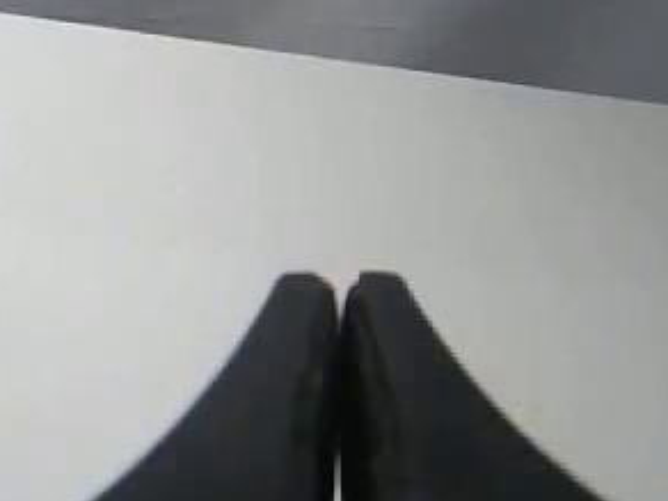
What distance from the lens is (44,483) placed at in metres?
0.375

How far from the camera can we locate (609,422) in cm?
44.7

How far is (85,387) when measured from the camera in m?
0.414

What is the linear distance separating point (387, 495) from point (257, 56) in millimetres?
610

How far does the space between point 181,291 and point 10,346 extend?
74 millimetres

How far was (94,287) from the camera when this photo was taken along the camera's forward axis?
18.14 inches

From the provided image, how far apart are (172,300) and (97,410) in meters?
0.069

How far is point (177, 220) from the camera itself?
1.676 feet

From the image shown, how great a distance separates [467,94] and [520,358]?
9.63 inches

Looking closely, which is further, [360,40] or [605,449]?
[360,40]

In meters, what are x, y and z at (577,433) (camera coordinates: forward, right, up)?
(0.438, 0.091, -0.067)

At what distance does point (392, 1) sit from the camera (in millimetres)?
933

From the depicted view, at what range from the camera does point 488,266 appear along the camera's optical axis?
1.713 feet

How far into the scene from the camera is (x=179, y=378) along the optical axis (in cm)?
42.6

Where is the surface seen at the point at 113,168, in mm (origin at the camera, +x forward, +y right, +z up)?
(538, -106, 39)

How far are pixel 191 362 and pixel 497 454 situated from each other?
359 mm

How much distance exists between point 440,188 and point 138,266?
171 mm

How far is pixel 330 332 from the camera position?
102 mm

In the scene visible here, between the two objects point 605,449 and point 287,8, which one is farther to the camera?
point 287,8

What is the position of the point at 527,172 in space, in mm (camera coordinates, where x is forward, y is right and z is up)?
(603, 103, 42)
